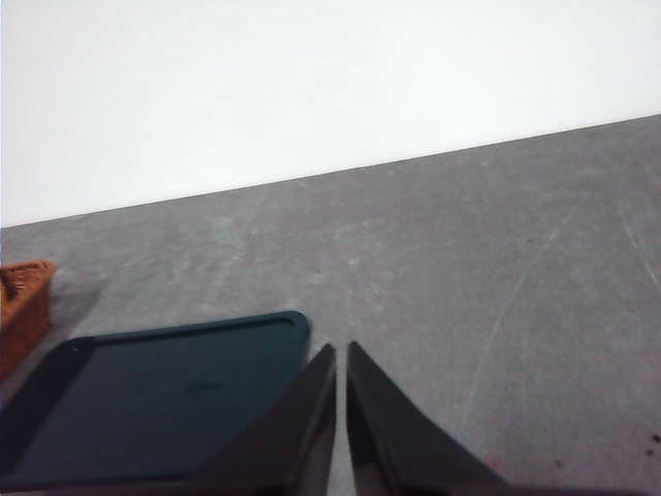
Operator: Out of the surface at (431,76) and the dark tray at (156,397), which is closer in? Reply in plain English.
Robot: The surface at (431,76) and the dark tray at (156,397) differ in depth, and the closer of them is the dark tray at (156,397).
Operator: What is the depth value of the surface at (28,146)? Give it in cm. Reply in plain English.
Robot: In this image, the depth of the surface at (28,146) is roughly 75.7 cm.
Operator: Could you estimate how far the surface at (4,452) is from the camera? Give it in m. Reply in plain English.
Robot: The camera is separated from the surface at (4,452) by 0.372 m.
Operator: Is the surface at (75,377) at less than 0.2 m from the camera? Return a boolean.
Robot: False
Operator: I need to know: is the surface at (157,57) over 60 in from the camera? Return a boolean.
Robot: False
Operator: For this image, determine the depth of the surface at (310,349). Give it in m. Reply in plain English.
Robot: Measured from the camera, the surface at (310,349) is 0.408 m away.
